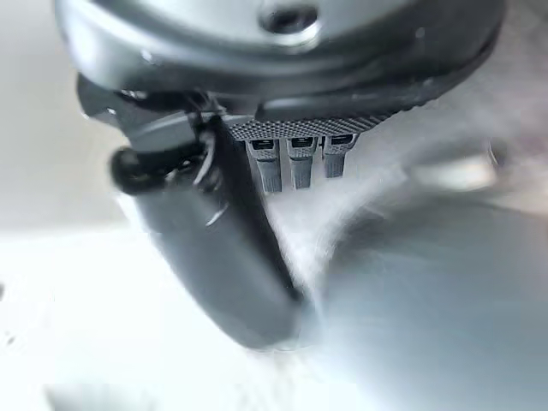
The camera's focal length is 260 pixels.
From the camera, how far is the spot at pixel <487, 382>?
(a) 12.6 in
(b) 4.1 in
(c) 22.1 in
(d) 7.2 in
(b) 4.1 in
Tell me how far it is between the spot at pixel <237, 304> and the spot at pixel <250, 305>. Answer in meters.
0.005 m.
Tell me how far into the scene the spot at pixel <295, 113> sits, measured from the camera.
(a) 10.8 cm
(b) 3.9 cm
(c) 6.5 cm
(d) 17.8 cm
(c) 6.5 cm
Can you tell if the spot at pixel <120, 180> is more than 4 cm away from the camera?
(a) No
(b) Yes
(b) Yes
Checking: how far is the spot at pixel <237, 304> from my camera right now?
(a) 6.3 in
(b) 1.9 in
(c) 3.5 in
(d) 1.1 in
(c) 3.5 in
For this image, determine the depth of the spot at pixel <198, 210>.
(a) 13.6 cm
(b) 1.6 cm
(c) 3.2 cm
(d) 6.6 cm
(d) 6.6 cm
